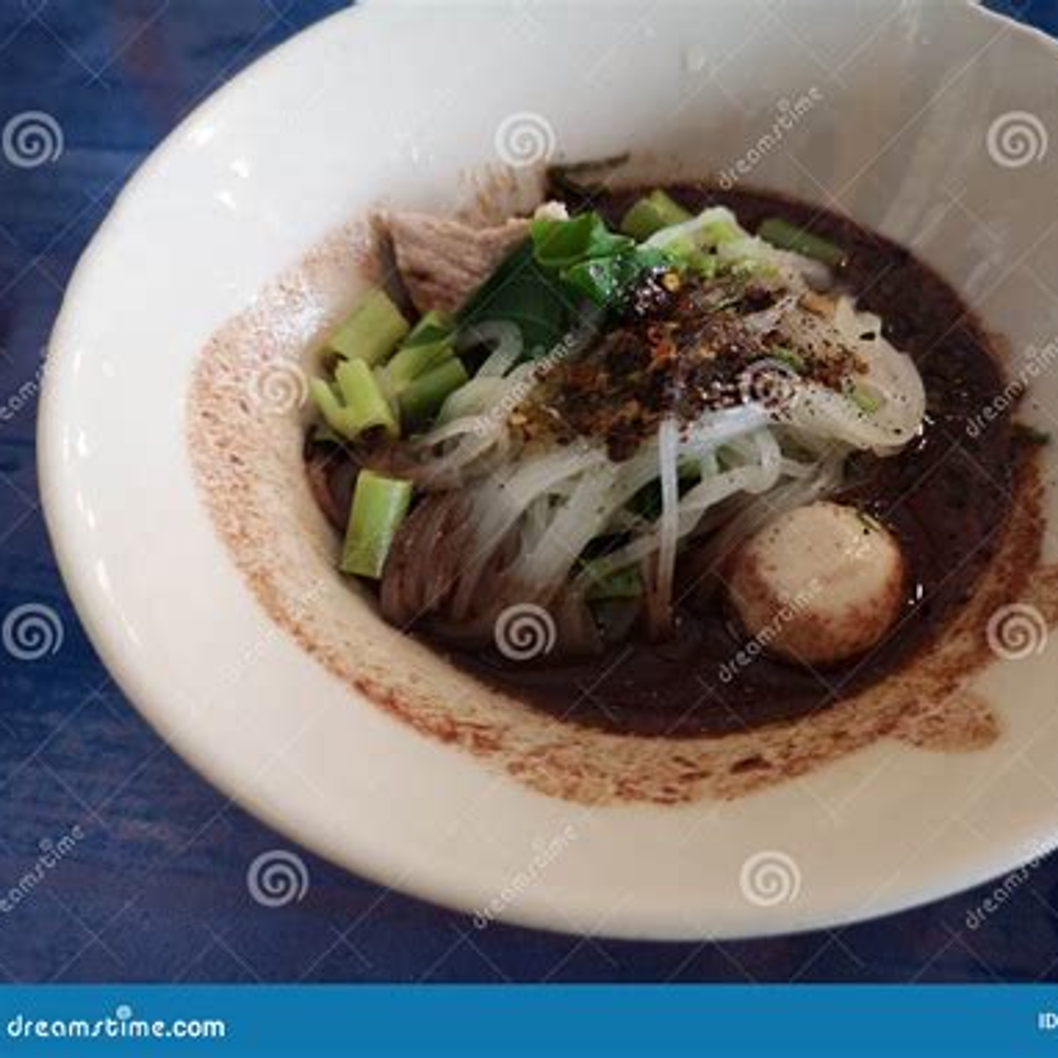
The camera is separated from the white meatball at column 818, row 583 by 30.7cm.
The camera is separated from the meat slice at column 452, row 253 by 34.4cm.
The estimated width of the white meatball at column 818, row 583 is 2.7cm.
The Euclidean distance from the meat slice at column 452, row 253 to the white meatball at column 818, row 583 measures 8.9cm.
